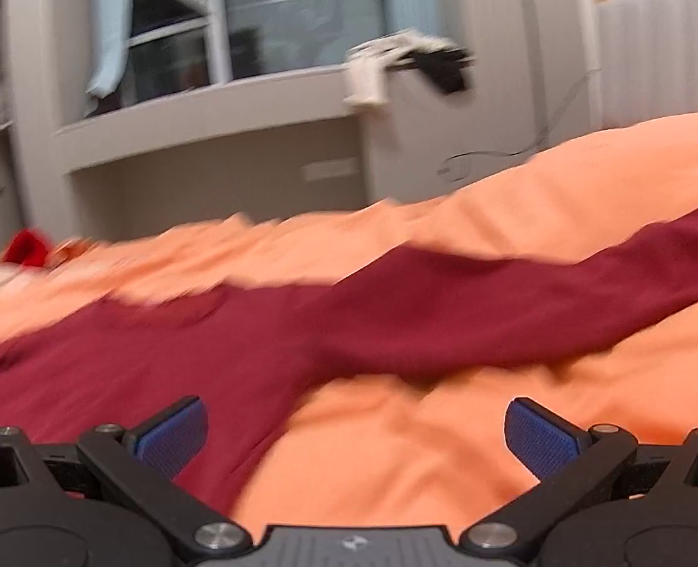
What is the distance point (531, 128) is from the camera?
1.751 metres

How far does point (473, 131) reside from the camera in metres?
1.761

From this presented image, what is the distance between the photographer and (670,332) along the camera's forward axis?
0.281 meters

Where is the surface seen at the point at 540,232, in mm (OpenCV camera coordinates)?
(190, -51, 436)

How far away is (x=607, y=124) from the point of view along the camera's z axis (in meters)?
1.239

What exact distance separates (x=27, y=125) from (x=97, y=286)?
1703 millimetres

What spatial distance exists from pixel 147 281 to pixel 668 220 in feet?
2.106

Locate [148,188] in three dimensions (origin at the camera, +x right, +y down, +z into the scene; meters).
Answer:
(-1.091, -0.518, 2.336)

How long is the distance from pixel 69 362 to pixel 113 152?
5.600 ft

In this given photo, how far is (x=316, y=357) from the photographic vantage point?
1.192 ft

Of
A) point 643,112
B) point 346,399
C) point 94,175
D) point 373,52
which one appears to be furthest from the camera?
point 94,175

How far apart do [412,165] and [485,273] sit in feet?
4.901

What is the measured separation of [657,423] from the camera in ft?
0.676

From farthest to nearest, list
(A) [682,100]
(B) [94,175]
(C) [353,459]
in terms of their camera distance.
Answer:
(B) [94,175] > (A) [682,100] > (C) [353,459]

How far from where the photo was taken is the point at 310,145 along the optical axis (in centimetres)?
230.5

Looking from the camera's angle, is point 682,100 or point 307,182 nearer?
point 682,100

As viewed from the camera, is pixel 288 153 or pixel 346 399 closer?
pixel 346 399

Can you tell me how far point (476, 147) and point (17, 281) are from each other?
167.1 centimetres

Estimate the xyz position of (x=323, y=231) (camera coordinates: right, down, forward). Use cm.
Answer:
(-3.8, -8.0, 70.8)

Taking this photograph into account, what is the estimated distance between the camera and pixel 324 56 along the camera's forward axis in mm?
2455

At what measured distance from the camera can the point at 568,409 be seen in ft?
0.863

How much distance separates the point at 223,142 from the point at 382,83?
0.983 metres

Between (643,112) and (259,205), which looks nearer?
(643,112)
